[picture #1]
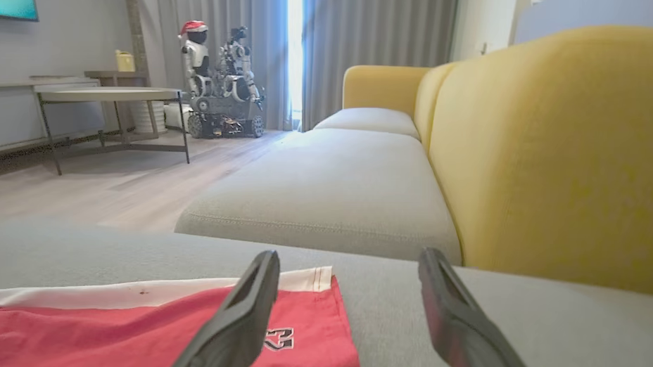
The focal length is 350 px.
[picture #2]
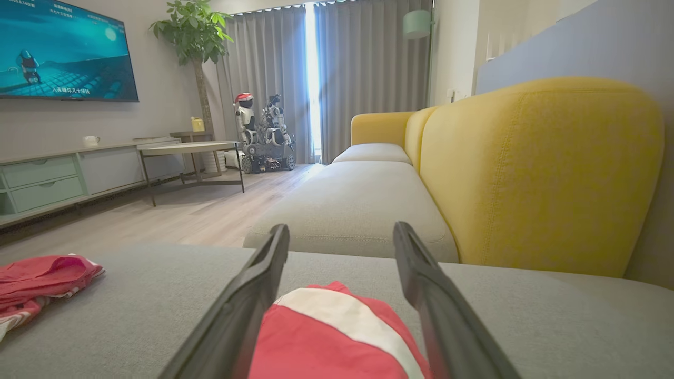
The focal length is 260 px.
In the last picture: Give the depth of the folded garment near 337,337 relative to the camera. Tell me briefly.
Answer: The folded garment near 337,337 sits about 0.17 metres away.
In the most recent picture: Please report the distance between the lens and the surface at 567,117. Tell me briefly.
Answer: Roughly 0.44 metres.
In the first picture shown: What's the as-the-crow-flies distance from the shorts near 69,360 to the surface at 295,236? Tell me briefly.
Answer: I get 0.42 metres.
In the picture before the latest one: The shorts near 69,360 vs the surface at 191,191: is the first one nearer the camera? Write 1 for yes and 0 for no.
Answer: 1
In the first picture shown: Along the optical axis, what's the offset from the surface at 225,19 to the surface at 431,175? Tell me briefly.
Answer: -2.82 metres.
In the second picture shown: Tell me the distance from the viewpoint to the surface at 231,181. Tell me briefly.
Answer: The camera is 2.41 metres from the surface at 231,181.
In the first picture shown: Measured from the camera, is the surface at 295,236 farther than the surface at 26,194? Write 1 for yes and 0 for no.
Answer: 0
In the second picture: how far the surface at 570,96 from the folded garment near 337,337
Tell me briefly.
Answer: I get 0.56 metres.
